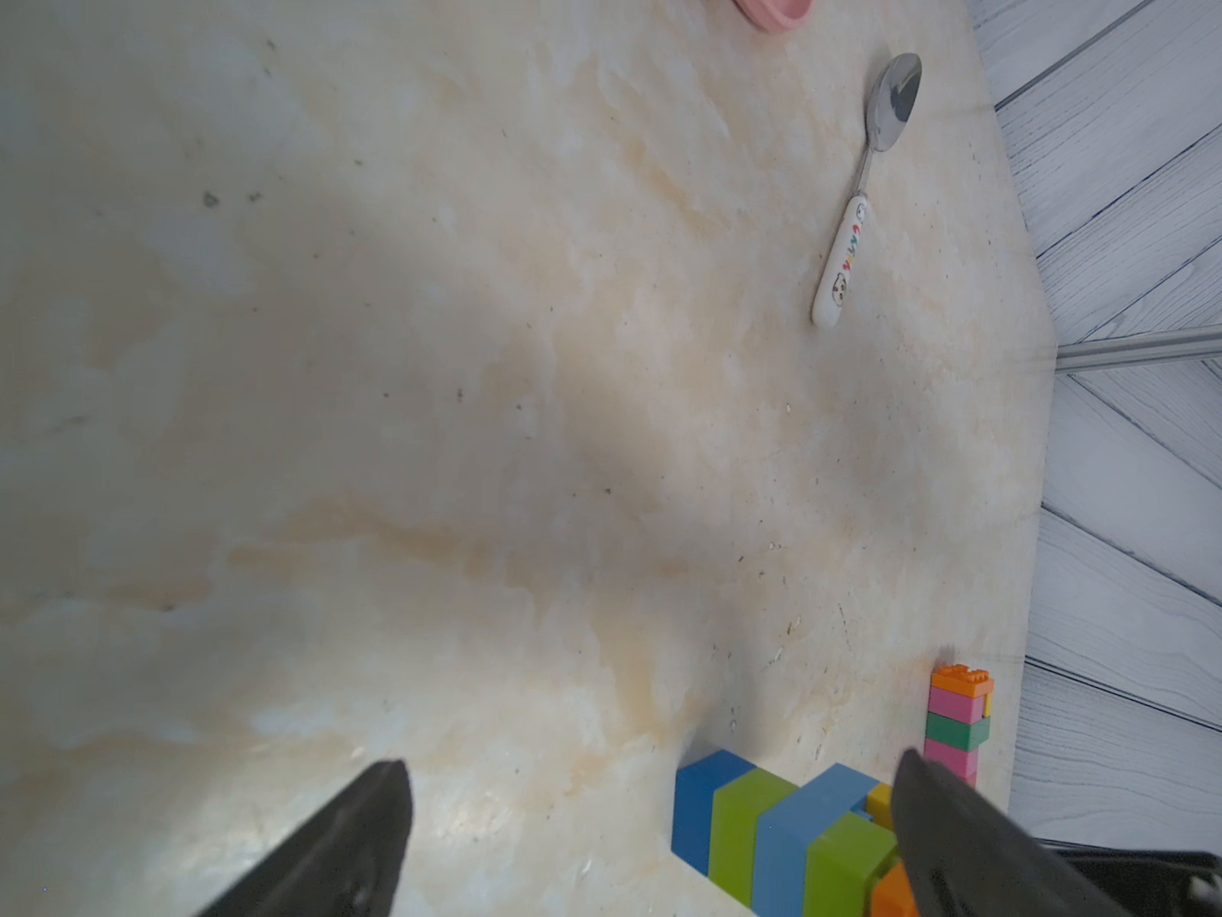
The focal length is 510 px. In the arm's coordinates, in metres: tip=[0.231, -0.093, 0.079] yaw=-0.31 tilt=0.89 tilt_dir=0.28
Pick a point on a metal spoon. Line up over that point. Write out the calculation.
Metal spoon: pixel (895, 90)
Spot straight below the gripper: (467, 676)
Offset right in the picture ≈ 0.253 m
Offset up in the picture ≈ 0.260 m
Picture right, in the arm's axes = (cos(yaw), sin(yaw)) = (cos(-0.31), sin(-0.31)) = (0.952, -0.305)
Picture up, in the arm's axes = (-sin(yaw), cos(yaw)) = (0.305, 0.952)
Move = offset right × picture right + offset up × picture up = 0.253 × (0.952, -0.305) + 0.260 × (0.305, 0.952) = (0.320, 0.170) m
New position = tip + move = (0.231, -0.093) + (0.320, 0.170) = (0.551, 0.077) m
Distance to move = √(0.320² + 0.170²) = 0.362 m
Lined up to begin with (within 0.02 m)? 0.362 ≥ 0.02, so no
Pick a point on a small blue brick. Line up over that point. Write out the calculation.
Small blue brick: pixel (712, 772)
Spot straight below the gripper: (467, 676)
Offset right in the picture ≈ 0.099 m
Offset up in the picture ≈ -0.061 m
Picture right, in the arm's axes = (cos(yaw), sin(yaw)) = (cos(-0.31), sin(-0.31)) = (0.952, -0.305)
Picture up, in the arm's axes = (-sin(yaw), cos(yaw)) = (0.305, 0.952)
Move = offset right × picture right + offset up × picture up = 0.099 × (0.952, -0.305) + (-0.061) × (0.305, 0.952) = (0.076, -0.088) m
New position = tip + move = (0.231, -0.093) + (0.076, -0.088) = (0.307, -0.181) m
Distance to move = √(0.076² + (-0.088)²) = 0.116 m
Lined up to begin with (within 0.02 m)? 0.116 ≥ 0.02, so no
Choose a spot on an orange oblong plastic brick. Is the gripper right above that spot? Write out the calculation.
Orange oblong plastic brick: pixel (956, 679)
Spot straight below the gripper: (467, 676)
Offset right in the picture ≈ 0.397 m
Offset up in the picture ≈ -0.101 m
Picture right, in the arm's axes = (cos(yaw), sin(yaw)) = (cos(-0.31), sin(-0.31)) = (0.952, -0.305)
Picture up, in the arm's axes = (-sin(yaw), cos(yaw)) = (0.305, 0.952)
Move = offset right × picture right + offset up × picture up = 0.397 × (0.952, -0.305) + (-0.101) × (0.305, 0.952) = (0.347, -0.217) m
New position = tip + move = (0.231, -0.093) + (0.347, -0.217) = (0.578, -0.310) m
Distance to move = √(0.347² + (-0.217)²) = 0.409 m
Lined up (within 0.02 m)? 0.409 ≥ 0.02, so no
